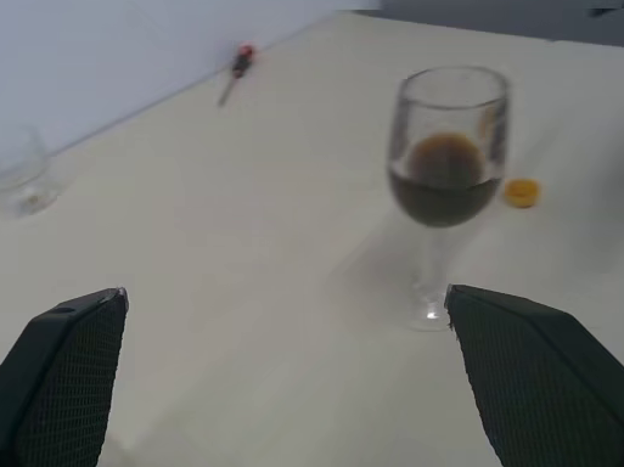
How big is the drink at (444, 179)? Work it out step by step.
True span ≈ 5.5 cm
Edge pixels: (402, 208), (482, 155)
Apparent span = √((482 - 402)² + (208 - 155)²) = 96 px
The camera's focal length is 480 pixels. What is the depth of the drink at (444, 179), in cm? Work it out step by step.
Distance = focal length × true span / apparent span = 480 × 5.5 / 96 = 27.5 cm
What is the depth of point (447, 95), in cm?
28.1
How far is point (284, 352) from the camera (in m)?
0.344
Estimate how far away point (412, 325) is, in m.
0.345
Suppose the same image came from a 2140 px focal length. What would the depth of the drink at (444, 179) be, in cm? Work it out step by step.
Distance = focal length × true span / apparent span = 2140 × 5.5 / 96 = 122.6 cm
